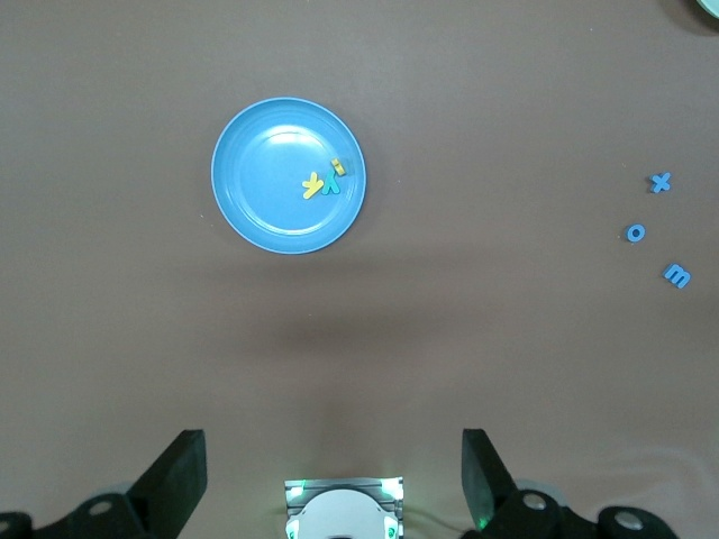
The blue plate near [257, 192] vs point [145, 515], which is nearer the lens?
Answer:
point [145, 515]
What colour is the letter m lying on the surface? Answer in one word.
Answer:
Blue
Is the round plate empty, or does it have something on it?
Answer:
It has small pieces on it
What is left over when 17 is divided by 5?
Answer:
A remainder of 2
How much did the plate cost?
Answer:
The photo can't show what the plate cost.
